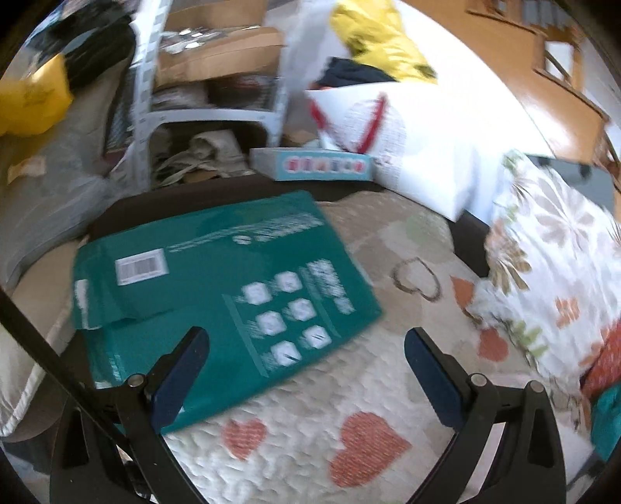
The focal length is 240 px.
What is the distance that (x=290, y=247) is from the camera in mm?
284

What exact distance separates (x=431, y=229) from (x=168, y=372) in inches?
24.85

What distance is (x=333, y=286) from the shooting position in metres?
0.279

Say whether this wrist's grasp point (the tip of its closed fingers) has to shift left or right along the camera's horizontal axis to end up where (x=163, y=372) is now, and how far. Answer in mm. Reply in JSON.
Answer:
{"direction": "left", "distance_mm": 51}

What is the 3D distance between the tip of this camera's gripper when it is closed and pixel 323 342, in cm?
12.3

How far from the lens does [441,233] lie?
0.556 meters

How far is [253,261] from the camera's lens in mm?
256

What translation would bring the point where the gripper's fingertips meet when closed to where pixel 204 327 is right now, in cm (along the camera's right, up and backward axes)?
(-9.6, -2.8, -7.3)

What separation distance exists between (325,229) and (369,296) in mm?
107

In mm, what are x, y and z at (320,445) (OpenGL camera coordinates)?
(12, -183, -183)

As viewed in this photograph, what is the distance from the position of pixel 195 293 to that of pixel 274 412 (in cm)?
14.1

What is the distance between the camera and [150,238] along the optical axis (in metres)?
0.230

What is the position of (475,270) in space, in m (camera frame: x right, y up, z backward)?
(0.414, -0.028, -0.483)

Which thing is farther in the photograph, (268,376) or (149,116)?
(149,116)

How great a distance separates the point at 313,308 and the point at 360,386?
109 mm

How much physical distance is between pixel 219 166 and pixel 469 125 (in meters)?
0.687

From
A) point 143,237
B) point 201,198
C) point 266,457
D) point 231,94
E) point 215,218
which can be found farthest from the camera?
point 231,94

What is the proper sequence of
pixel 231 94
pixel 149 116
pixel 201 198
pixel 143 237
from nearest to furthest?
1. pixel 143 237
2. pixel 201 198
3. pixel 149 116
4. pixel 231 94

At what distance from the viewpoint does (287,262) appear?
271 mm

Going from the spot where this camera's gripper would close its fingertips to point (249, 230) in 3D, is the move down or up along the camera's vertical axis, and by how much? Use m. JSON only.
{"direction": "up", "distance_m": 0.069}

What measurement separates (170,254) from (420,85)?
1.768 feet

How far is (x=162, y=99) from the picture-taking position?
37.4cm

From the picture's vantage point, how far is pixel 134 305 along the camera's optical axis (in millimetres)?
184

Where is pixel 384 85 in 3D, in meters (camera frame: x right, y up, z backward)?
(0.149, 0.338, -0.355)

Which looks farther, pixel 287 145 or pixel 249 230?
pixel 287 145

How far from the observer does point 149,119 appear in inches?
15.00

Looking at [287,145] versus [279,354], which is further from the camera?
[287,145]
